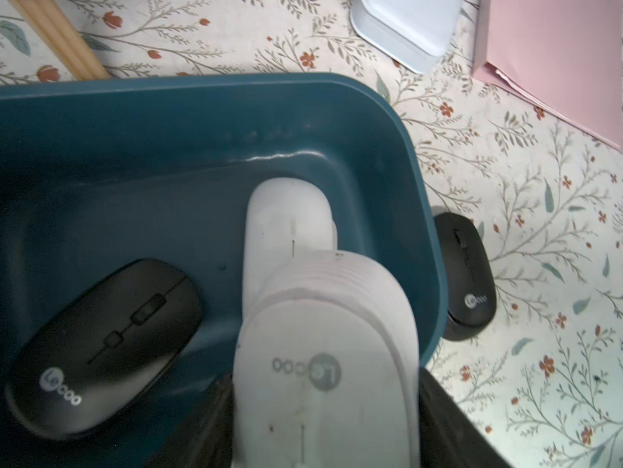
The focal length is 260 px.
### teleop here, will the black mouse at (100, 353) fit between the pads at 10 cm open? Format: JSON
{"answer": true}

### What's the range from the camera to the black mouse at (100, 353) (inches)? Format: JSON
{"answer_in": 5.1}

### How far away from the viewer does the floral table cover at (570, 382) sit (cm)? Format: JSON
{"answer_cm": 25.5}

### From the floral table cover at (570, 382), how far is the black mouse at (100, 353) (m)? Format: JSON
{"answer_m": 0.384}

